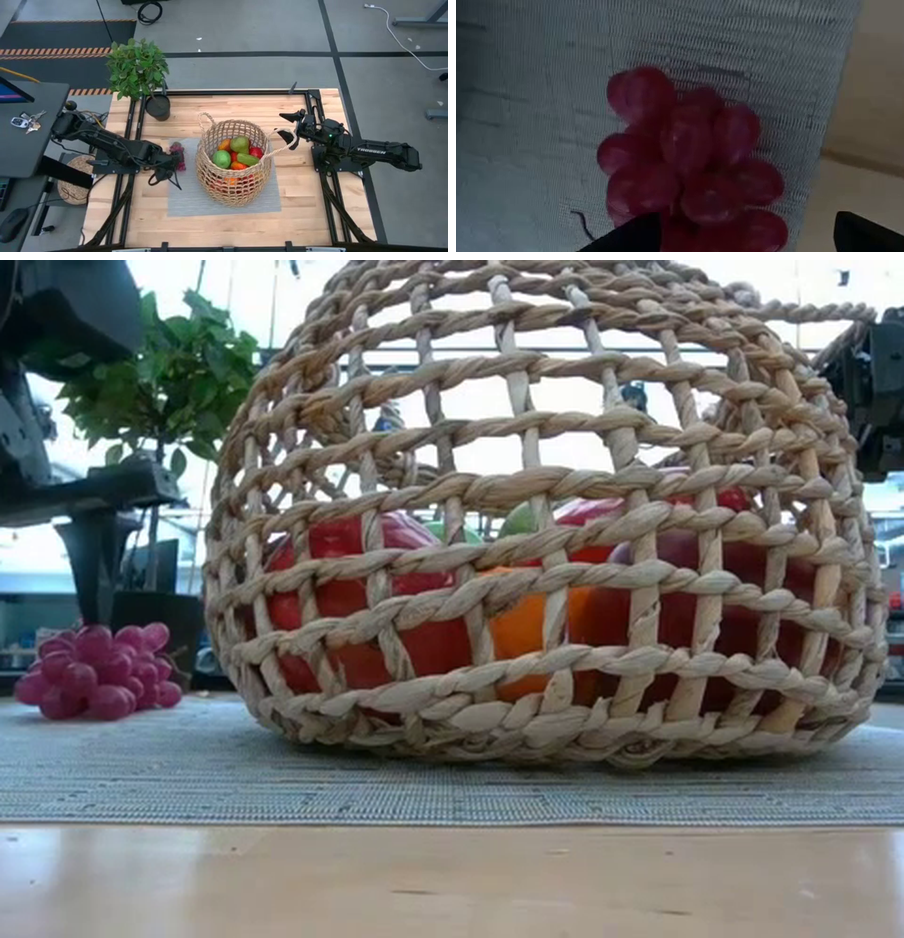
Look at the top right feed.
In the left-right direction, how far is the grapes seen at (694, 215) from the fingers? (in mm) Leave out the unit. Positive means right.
-20
